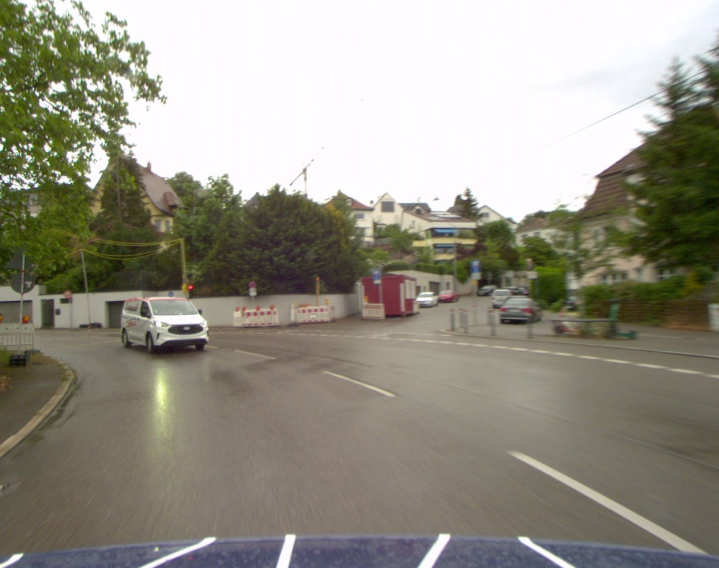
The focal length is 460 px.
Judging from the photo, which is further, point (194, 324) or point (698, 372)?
point (194, 324)

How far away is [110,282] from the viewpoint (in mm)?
32303

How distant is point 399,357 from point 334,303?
1966cm

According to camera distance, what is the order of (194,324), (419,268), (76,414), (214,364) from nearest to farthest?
(76,414), (214,364), (194,324), (419,268)

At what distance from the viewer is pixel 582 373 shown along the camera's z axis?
31.8 feet

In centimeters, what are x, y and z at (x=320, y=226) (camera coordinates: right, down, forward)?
(-306, -405, 3260)

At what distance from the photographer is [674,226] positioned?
912 inches

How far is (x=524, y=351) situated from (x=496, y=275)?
6622cm

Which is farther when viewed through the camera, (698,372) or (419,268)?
(419,268)

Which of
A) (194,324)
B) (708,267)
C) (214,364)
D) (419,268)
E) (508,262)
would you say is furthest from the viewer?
(508,262)

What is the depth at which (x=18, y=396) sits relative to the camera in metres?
7.68

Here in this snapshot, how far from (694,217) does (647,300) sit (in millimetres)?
3822

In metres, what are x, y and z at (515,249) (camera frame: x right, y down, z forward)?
(25.94, -5.72, 84.81)

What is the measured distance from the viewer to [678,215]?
909 inches

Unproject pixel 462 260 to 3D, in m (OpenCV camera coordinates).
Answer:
(14.21, -3.30, 70.01)

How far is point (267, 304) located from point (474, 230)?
197ft

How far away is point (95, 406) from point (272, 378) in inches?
144

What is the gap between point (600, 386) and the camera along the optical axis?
8537mm

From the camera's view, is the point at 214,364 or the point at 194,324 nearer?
the point at 214,364

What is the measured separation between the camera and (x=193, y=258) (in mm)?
32641

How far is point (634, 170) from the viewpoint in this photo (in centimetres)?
3117

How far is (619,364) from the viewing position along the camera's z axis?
1082cm

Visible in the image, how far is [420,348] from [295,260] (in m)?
16.5
